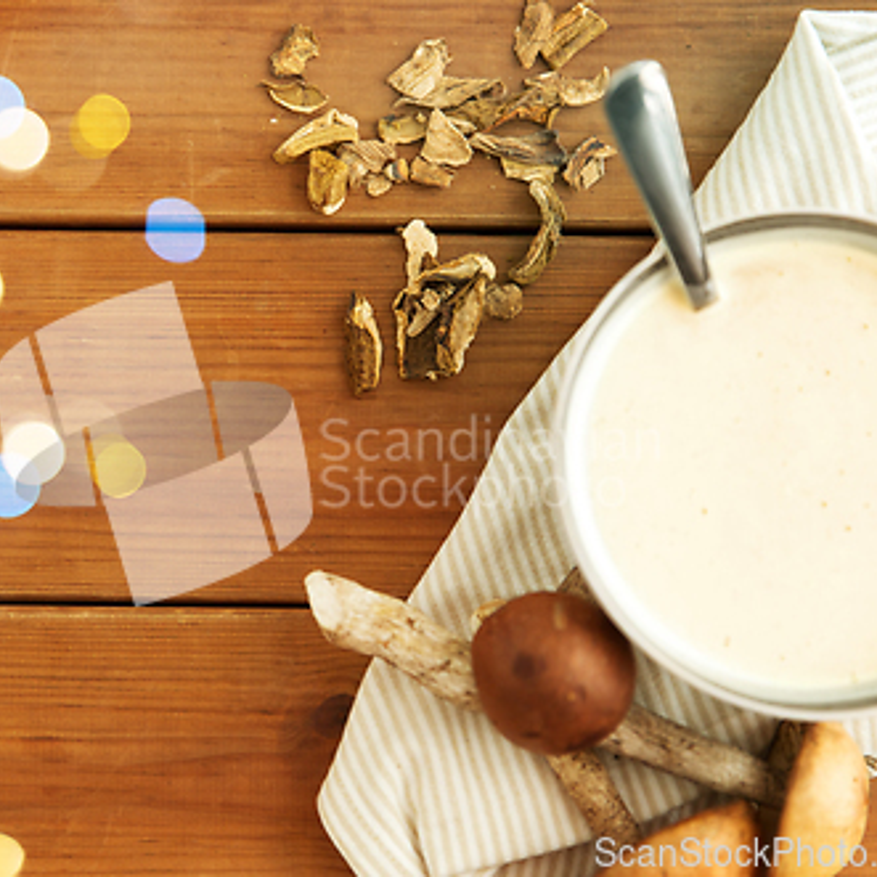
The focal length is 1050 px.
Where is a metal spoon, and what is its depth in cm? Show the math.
Pixel: (661, 170)
Edge pixels: (629, 64), (703, 306)
Apparent size = √((703 - 629)² + (306 - 64)²) = 253 px
Actual size ≈ 7.9 cm
Distance from the camera = focal length · actual size / apparent size = 1050 · 7.9 / 253 = 32.8 cm
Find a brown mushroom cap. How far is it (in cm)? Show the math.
Pixel: (552, 671)
Edge pixels: (491, 616), (613, 729)
Apparent size = √((613 - 491)² + (729 - 616)²) = 166 px
Actual size ≈ 6.2 cm
Distance from the camera = focal length · actual size / apparent size = 1050 · 6.2 / 166 = 39.2 cm
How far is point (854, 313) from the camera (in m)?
0.384
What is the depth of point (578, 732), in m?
0.390
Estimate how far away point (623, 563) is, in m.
0.386
